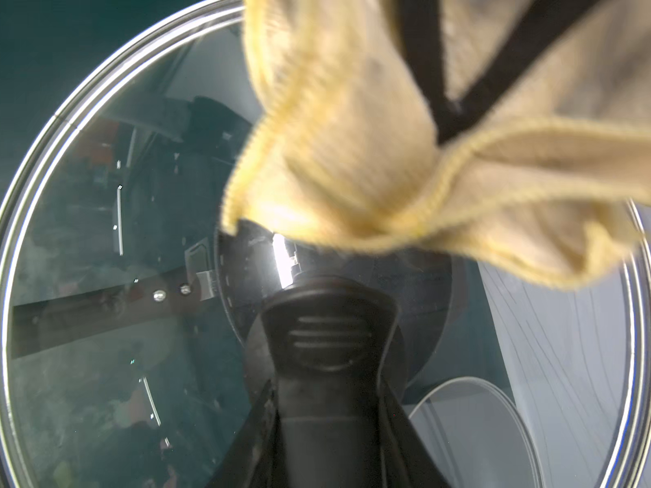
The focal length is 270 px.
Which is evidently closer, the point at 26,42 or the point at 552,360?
the point at 26,42

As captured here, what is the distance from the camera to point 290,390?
7.8cm

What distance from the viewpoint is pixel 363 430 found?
76 mm

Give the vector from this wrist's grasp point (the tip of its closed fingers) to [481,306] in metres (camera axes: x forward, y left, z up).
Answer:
(0.451, -0.306, -0.063)

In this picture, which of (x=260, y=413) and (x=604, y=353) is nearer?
(x=260, y=413)

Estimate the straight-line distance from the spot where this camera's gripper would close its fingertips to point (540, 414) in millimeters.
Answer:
613

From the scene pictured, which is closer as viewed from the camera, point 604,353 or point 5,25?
point 5,25

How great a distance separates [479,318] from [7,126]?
0.71 metres

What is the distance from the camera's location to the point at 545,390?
0.50 meters

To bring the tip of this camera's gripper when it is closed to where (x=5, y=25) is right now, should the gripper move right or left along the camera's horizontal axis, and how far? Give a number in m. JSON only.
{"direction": "left", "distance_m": 0.327}

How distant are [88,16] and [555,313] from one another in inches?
30.44

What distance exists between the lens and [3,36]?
0.871 ft

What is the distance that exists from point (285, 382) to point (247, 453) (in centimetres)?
1.7

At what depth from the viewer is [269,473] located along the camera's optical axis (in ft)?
0.24

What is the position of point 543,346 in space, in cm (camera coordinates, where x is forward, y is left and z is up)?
(49.4, -38.1, -16.8)

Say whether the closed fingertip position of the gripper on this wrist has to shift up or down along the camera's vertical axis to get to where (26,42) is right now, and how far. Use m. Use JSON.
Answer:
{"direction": "up", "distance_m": 0.246}

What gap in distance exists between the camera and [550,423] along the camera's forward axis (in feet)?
1.63

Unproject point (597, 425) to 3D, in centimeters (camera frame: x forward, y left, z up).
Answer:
(44.3, -42.4, -26.6)

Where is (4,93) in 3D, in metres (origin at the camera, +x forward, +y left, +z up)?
(0.258, 0.316, 0.138)

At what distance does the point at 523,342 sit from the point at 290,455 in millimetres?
592

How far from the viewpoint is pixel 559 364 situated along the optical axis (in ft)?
1.56

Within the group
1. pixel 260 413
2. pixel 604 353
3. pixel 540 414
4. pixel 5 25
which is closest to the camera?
pixel 260 413

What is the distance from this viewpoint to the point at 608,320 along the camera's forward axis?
1.385 feet

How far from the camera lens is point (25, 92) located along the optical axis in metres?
0.27

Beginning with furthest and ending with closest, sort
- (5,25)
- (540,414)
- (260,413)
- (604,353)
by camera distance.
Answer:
(540,414)
(604,353)
(5,25)
(260,413)
